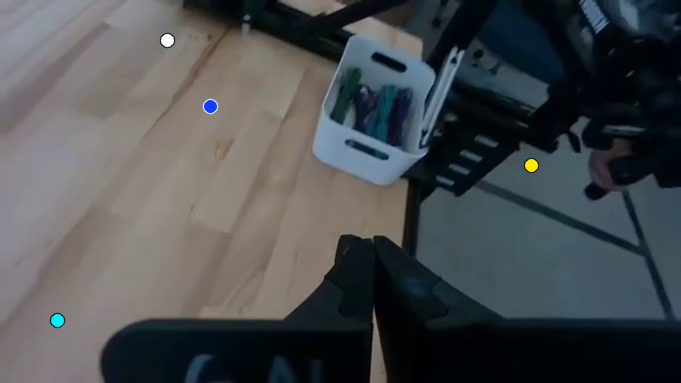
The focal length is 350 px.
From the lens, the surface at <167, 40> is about 49 centimetres away.
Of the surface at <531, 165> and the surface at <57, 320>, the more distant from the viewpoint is the surface at <531, 165>.
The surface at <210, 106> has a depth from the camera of 46 centimetres.
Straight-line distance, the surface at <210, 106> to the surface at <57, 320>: 29 centimetres.
